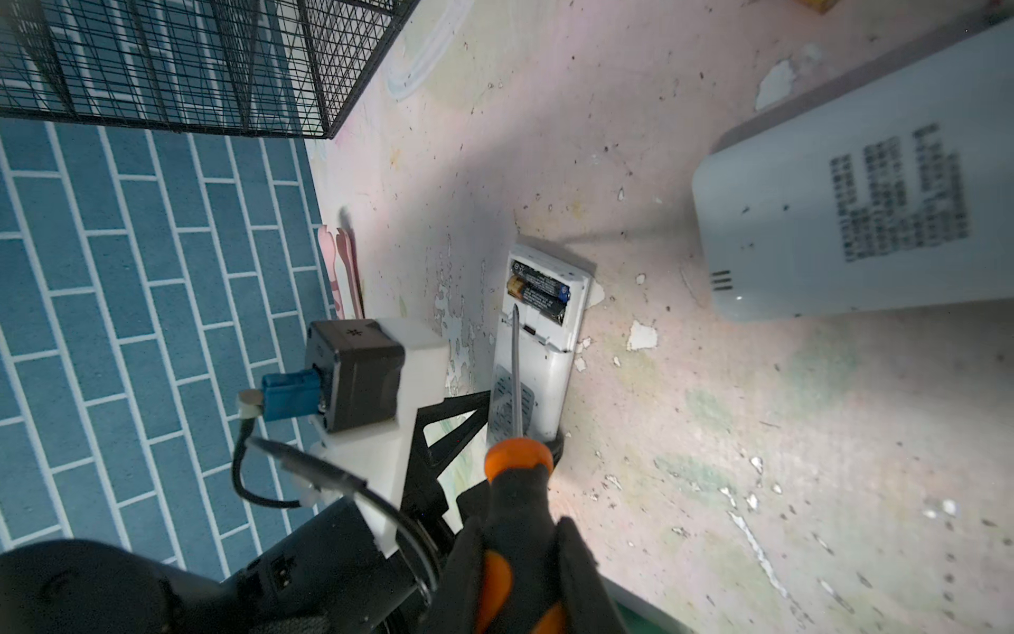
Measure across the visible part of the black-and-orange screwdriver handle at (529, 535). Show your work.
Real size: about 1.7 cm
Endpoints: (482, 535), (555, 535)
Apparent size = 555 - 482 = 73 px
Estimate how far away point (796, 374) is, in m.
0.123
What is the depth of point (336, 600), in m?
0.147
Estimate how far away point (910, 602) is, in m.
0.112
